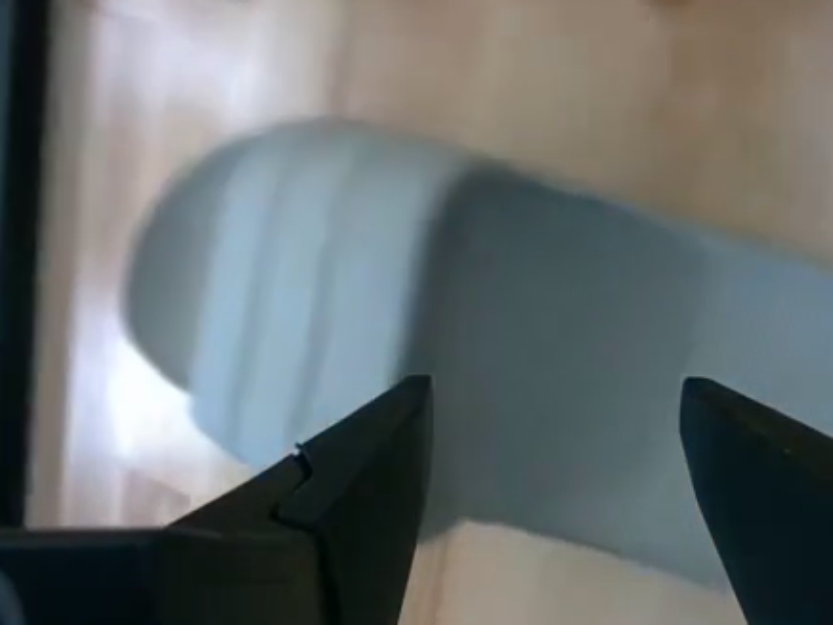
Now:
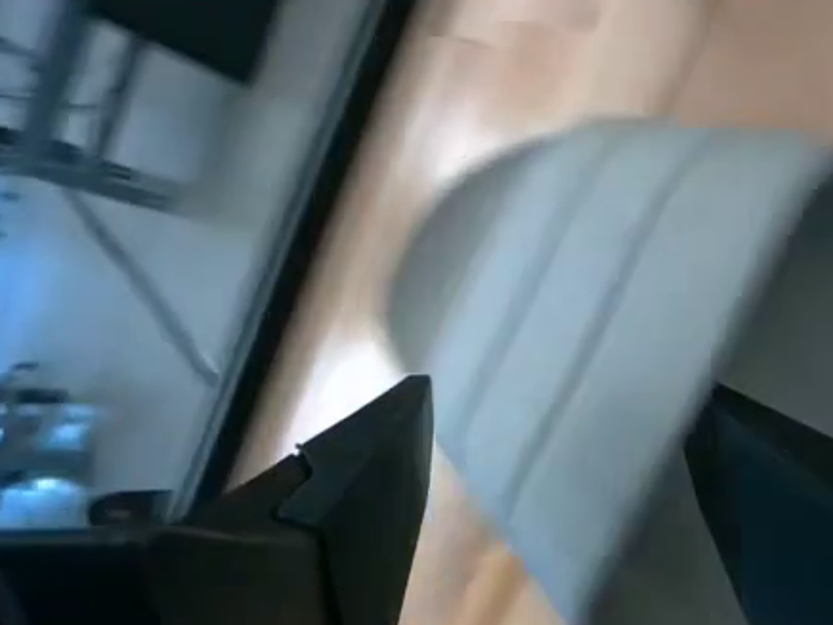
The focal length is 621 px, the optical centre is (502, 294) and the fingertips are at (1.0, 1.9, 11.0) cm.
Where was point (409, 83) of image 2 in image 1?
[78, 65]
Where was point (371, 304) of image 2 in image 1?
[116, 313]
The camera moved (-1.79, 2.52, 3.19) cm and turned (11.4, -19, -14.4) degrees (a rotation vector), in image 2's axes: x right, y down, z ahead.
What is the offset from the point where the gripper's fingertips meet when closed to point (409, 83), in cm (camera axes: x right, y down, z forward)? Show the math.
Match in image 1: (78, 65)
Lens distortion: small
Without the rotation = (78, 65) rotated by (-11.4, 19, 14.4) degrees = (386, 161)
Disparity in y = 161 − 83 = 78 px
Pixels from centre = 161 − 294 = -133 px
Depth = (focal length × move down − pixels from centre × move ahead) / disparity = (621 × 2.52 − (-133) × 3.19) / 78 = (1564.92 − (-424.27)) / 78 = 1989.19 / 78 = 25.5 cm
Right of the camera = (x − centre x) × depth / focal length = (409 − 502) × 25.5 / 621 = -3.8 cm
Down from the camera = (y − centre y) × depth / focal length = (83 − 294) × 25.5 / 621 = -8.7 cm
From the fingertips = (right, down, depth) − fingertips = (-3.8, -8.7, 25.5) − (1.0, 1.9, 11.0) = (-4.8, -10.6, 14.5) cm
Between the fingers? no
